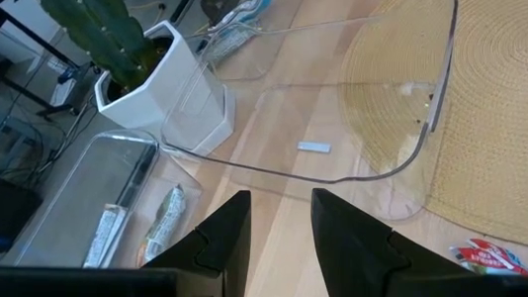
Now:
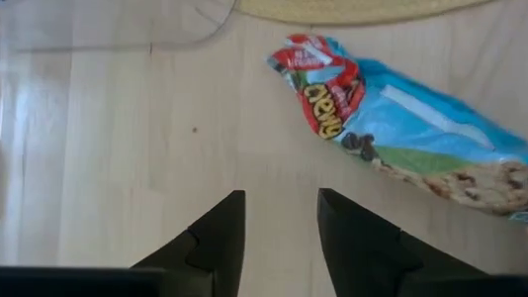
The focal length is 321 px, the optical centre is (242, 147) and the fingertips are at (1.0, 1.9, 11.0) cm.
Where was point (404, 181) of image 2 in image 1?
out of view
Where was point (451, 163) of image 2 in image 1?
out of view
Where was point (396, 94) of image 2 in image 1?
out of view
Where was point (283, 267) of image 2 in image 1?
out of view
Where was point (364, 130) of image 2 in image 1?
out of view
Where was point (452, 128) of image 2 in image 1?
out of view
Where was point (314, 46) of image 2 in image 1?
[496, 253]
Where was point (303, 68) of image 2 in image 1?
[483, 264]
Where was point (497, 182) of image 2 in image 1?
out of view
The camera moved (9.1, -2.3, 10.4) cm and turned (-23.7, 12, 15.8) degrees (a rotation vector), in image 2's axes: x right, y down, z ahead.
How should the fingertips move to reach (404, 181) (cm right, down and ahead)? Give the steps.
In image 1: out of view, so can't triangulate
Depth by eye: about 14.4 cm
Right of the camera = (x - centre x) * depth / focal length = (404 - 242) * 14.4 / 321 = 7.3 cm
Down from the camera = (y - centre y) * depth / focal length = (181 - 147) * 14.4 / 321 = 1.5 cm
Offset = (right, down, depth) - fingertips = (7.3, 1.5, 14.4) - (1.0, 1.9, 11.0) = (6.3, -0.4, 3.4) cm
Between the fingers? no
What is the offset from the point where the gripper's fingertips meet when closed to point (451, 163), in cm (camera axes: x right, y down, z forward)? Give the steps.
In image 1: out of view, so can't triangulate
Depth by eye: about 11.5 cm
Right of the camera = (x - centre x) * depth / focal length = (451 - 242) * 11.5 / 321 = 7.5 cm
Down from the camera = (y - centre y) * depth / focal length = (163 - 147) * 11.5 / 321 = 0.6 cm
Offset = (right, down, depth) - fingertips = (7.5, 0.6, 11.5) - (1.0, 1.9, 11.0) = (6.5, -1.3, 0.5) cm
Between the fingers? no
